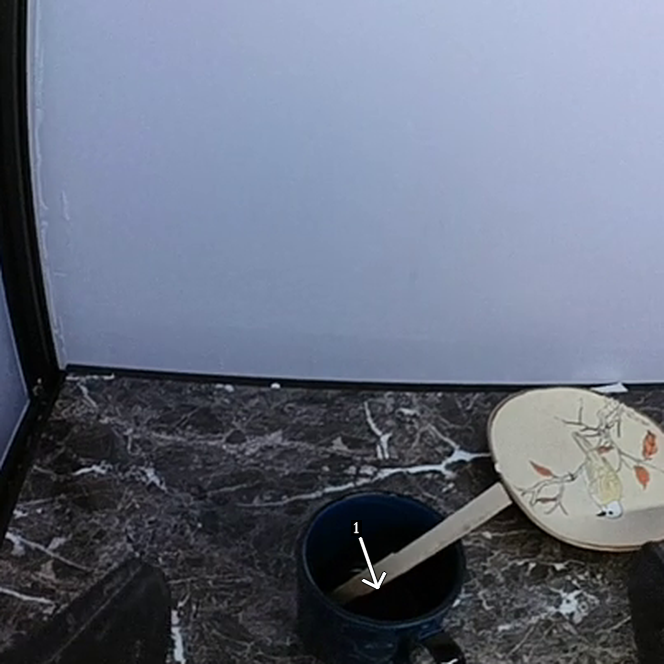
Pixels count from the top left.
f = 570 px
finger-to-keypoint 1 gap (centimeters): 23.4
